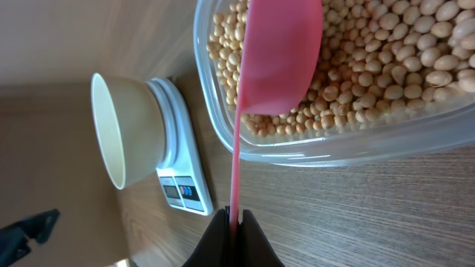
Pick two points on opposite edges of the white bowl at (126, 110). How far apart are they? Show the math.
True span ≈ 13.4 cm
Edges: (120, 78), (140, 178)
Span in pixels = √((140 − 120)² + (178 − 78)²) = 102 px
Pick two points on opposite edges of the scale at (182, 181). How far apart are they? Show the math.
True span ≈ 21.1 cm
Edges: (155, 78), (190, 211)
Span in pixels = √((190 − 155)² + (211 − 78)²) = 138 px
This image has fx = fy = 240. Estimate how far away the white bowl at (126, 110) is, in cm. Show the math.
Distance from the camera = focal length × true span / span in pixels = 240 × 13.4 / 102 = 31.5 cm
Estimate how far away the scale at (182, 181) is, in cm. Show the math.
Distance from the camera = focal length × true span / span in pixels = 240 × 21.1 / 138 = 36.7 cm
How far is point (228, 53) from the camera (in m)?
0.149
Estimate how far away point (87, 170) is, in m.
0.992
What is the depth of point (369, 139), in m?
0.092
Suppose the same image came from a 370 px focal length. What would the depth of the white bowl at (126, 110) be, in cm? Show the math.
Distance from the camera = focal length × true span / span in pixels = 370 × 13.4 / 102 = 48.6 cm
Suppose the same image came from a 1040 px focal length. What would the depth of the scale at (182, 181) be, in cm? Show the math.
Distance from the camera = focal length × true span / span in pixels = 1040 × 21.1 / 138 = 159.0 cm
